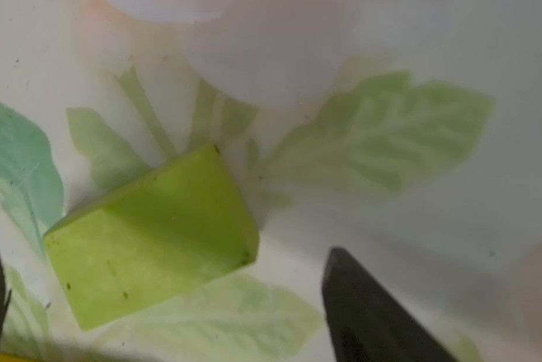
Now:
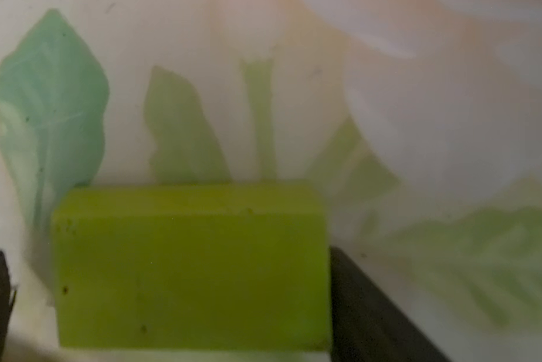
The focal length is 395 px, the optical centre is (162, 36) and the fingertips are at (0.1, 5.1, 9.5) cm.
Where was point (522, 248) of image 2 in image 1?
[379, 115]
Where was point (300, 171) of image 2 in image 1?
[186, 135]
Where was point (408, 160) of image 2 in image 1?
[256, 88]
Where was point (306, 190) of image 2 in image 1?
[196, 145]
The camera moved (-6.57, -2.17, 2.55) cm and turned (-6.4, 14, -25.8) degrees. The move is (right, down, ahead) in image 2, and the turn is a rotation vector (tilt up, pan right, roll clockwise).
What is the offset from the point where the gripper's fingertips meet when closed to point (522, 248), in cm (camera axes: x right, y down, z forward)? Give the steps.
Same point in image 1: (379, 115)
Lens distortion: small
Corrected for the turn = (379, 115) rotated by (6.4, -14, 25.8) degrees = (226, 123)
Disparity in x = 226 - 522 = -296 px
Pixels from centre = 226 - 162 = 64 px
Depth = (focal length * move right - pixels from centre * move ahead) / disparity = (395 * (-6.57) - 64 * 2.55) / (-296) = (-2595.15 - 163.2) / (-296) = -2758.35 / (-296) = 9.3 cm
Right of the camera ≈ 8.6 cm
Down from the camera ≈ 4.7 cm
Offset = (right, down, depth) - fingertips = (8.6, 4.7, 9.3) - (0.1, 5.1, 9.5) = (8.5, -0.4, -0.2) cm
Would closing now pinch that exact spot? no
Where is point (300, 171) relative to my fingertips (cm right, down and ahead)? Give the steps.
Same point in image 1: (186, 135)
Lens distortion: small
Corrected for the turn = (186, 135) rotated by (6.4, -14, 25.8) degrees = (56, 71)
Disparity in x = 56 - 300 = -244 px
Pixels from centre = 56 - 162 = -106 px
Depth = (focal length * move right - pixels from centre * move ahead) / disparity = (395 * (-6.57) - (-106) * 2.55) / (-244) = (-2595.15 - (-270.3)) / (-244) = -2324.85 / (-244) = 9.5 cm
Right of the camera ≈ 3.3 cm
Down from the camera ≈ 3.1 cm
Offset = (right, down, depth) - fingertips = (3.3, 3.1, 9.5) - (0.1, 5.1, 9.5) = (3.2, -2.0, 0.0) cm
Would closing now pinch that exact spot? maybe
